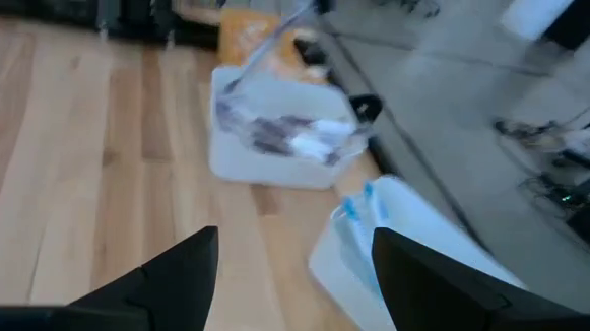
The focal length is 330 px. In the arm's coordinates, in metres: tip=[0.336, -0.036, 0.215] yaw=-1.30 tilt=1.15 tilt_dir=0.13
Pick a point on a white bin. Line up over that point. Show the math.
White bin: at (281, 96)
Where the gripper would land: below the picture
Offset right in the picture ≈ 0.062 m
Offset up in the picture ≈ 0.365 m
Picture right, in the arm's axes = (cos(yaw), sin(yaw)) = (cos(-1.30), sin(-1.30)) = (0.267, -0.964)
Picture up, in the arm's axes = (-sin(yaw), cos(yaw)) = (0.964, 0.267)
Move = offset right * picture right + offset up * picture up = 0.062 * (0.267, -0.964) + 0.365 * (0.964, 0.267) = (0.368, 0.038) m
Target = tip + move = (0.336, -0.036) + (0.368, 0.038) = (0.704, 0.002) m
Length of the move = sqrt(0.368^2 + 0.038^2) = 0.370 m
Lined up to begin with (within 0.02 m)? 0.370 >= 0.02, so no
